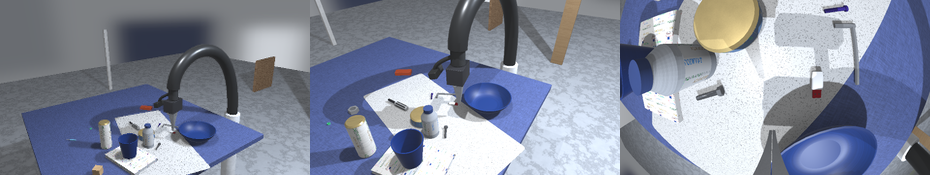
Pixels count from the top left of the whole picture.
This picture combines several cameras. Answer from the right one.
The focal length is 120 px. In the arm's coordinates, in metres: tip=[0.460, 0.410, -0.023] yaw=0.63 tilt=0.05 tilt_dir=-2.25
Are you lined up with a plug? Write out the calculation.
Plug: at (816, 83)
Where the gripper would land: (775, 110)
Offset right in the picture ≈ 0.053 m
Offset up in the picture ≈ 0.043 m
Picture right, in the arm's axes = (cos(yaw), sin(yaw)) = (cos(0.63), sin(0.63)) = (0.808, 0.589)
Picture up, in the arm's axes = (-sin(yaw), cos(yaw)) = (-0.589, 0.808)
Move = offset right · picture right + offset up · picture up = 0.053 · (0.808, 0.589) + 0.043 · (-0.589, 0.808) = (0.017, 0.066) m
New position = tip + move = (0.460, 0.410) + (0.017, 0.066) = (0.477, 0.476) m
Distance to move = √(0.017² + 0.066²) = 0.068 m
Lined up (within 0.02 m)? 0.068 ≥ 0.02, so no
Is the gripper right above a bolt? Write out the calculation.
Bolt: at (718, 92)
Where the gripper would land: (775, 110)
Offset right in the picture ≈ -0.077 m
Offset up in the picture ≈ 0.027 m
Picture right, in the arm's axes = (cos(yaw), sin(yaw)) = (cos(0.63), sin(0.63)) = (0.808, 0.589)
Picture up, in the arm's axes = (-sin(yaw), cos(yaw)) = (-0.589, 0.808)
Move = offset right · picture right + offset up · picture up = -0.077 · (0.808, 0.589) + 0.027 · (-0.589, 0.808) = (-0.078, -0.024) m
New position = tip + move = (0.460, 0.410) + (-0.078, -0.024) = (0.382, 0.386) m
Distance to move = √((-0.078)² + (-0.024)²) = 0.082 m
Lined up (within 0.02 m)? 0.082 ≥ 0.02, so no
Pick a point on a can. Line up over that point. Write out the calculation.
Can: at (727, 24)
Where the gripper would land: (775, 110)
Offset right in the picture ≈ -0.052 m
Offset up in the picture ≈ 0.111 m
Picture right, in the arm's axes = (cos(yaw), sin(yaw)) = (cos(0.63), sin(0.63)) = (0.808, 0.589)
Picture up, in the arm's axes = (-sin(yaw), cos(yaw)) = (-0.589, 0.808)
Move = offset right · picture right + offset up · picture up = -0.052 · (0.808, 0.589) + 0.111 · (-0.589, 0.808) = (-0.107, 0.059) m
New position = tip + move = (0.460, 0.410) + (-0.107, 0.059) = (0.353, 0.469) m
Distance to move = √((-0.107)² + 0.059²) = 0.122 m
Lined up before moving (within 0.02 m)? 0.122 ≥ 0.02, so no
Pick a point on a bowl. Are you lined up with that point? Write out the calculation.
Bowl: at (831, 152)
Where the gripper would land: (775, 110)
Offset right in the picture ≈ 0.105 m
Offset up in the picture ≈ -0.082 m
Picture right, in the arm's axes = (cos(yaw), sin(yaw)) = (cos(0.63), sin(0.63)) = (0.808, 0.589)
Picture up, in the arm's axes = (-sin(yaw), cos(yaw)) = (-0.589, 0.808)
Move = offset right · picture right + offset up · picture up = 0.105 · (0.808, 0.589) + (-0.082) · (-0.589, 0.808) = (0.133, -0.004) m
New position = tip + move = (0.460, 0.410) + (0.133, -0.004) = (0.593, 0.406) m
Distance to move = √(0.133² + (-0.004)²) = 0.133 m
Lined up (within 0.02 m)? 0.133 ≥ 0.02, so no
